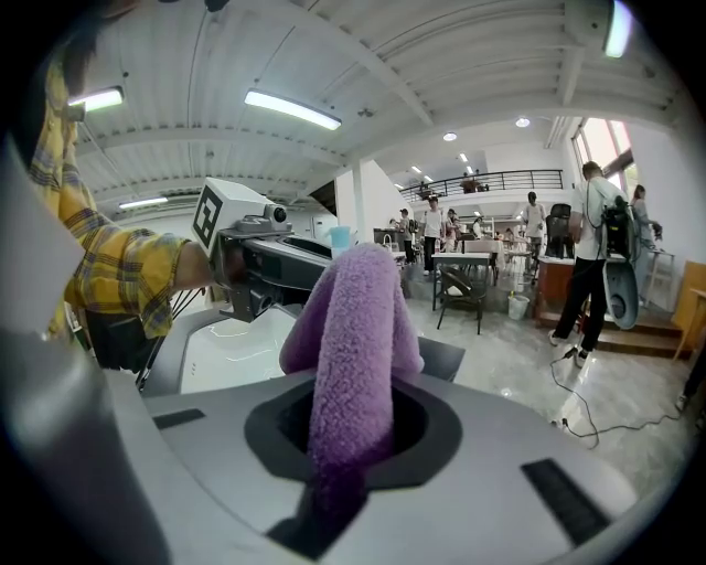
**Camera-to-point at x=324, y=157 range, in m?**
2.8 m

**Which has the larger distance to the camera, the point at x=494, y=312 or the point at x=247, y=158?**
the point at x=247, y=158

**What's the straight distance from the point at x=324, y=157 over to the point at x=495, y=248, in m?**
3.4 m

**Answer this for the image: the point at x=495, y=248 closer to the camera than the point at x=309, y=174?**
yes

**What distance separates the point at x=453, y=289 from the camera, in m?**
1.7 m

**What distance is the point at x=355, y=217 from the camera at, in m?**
4.1 m

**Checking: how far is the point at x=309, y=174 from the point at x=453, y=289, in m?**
4.3 m

